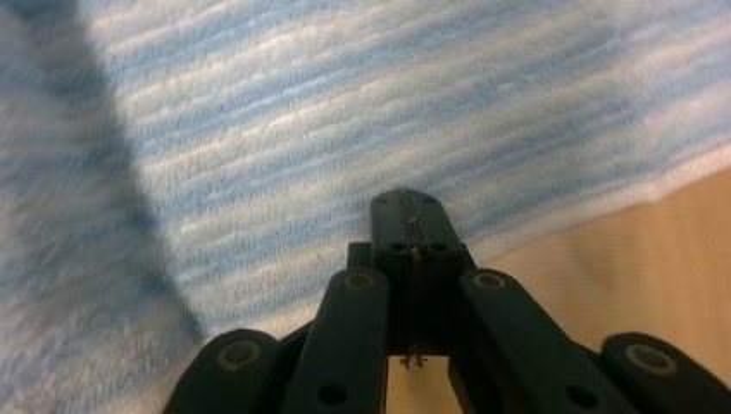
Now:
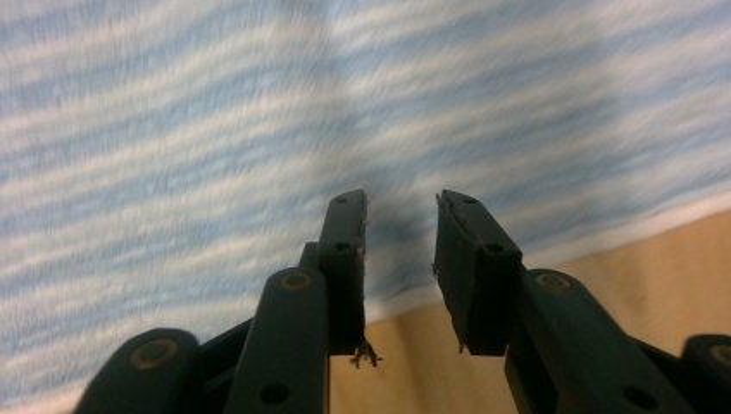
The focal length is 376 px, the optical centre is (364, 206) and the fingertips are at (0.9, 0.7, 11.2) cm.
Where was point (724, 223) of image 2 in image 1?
[726, 183]
